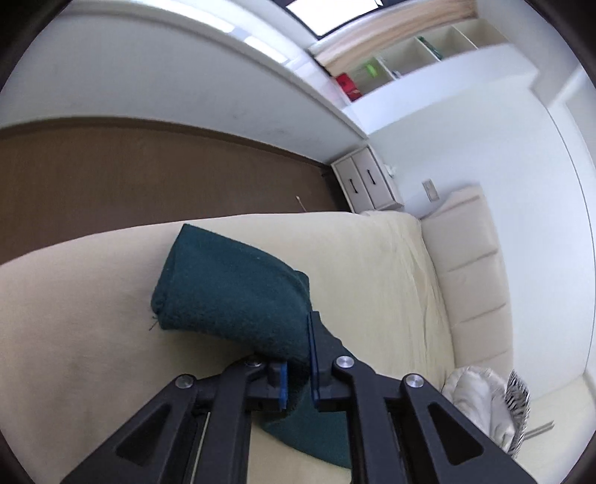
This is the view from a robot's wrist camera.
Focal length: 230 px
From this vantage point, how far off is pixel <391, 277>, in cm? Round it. Somewhere near 47 cm.
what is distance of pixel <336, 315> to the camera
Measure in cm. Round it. It's 26 cm away.
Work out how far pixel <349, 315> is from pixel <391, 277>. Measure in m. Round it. Roughly 0.24 m.
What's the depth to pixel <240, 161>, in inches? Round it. 42 in from the camera.
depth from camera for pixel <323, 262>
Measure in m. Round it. Around 0.27 m.
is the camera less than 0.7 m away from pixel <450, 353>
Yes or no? No
